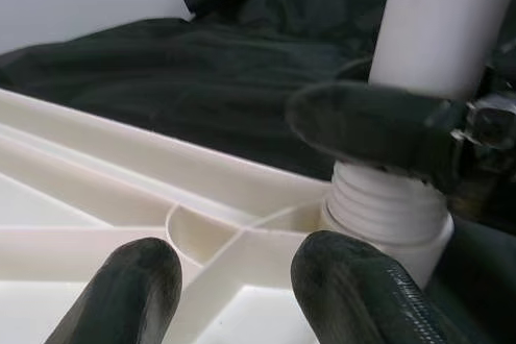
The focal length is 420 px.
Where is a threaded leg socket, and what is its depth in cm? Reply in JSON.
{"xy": [385, 212], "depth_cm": 14.9}
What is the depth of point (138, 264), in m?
0.08
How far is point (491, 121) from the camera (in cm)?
11.0
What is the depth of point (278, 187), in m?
0.19
